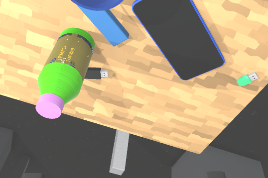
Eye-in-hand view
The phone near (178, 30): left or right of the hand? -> Right
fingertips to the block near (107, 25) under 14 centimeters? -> No
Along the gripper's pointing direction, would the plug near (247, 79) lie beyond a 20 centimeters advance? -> Yes
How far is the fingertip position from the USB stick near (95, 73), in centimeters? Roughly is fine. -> 35 centimeters
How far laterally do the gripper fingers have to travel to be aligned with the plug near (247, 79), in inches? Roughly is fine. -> Right 7 inches
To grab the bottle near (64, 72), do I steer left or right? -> Left
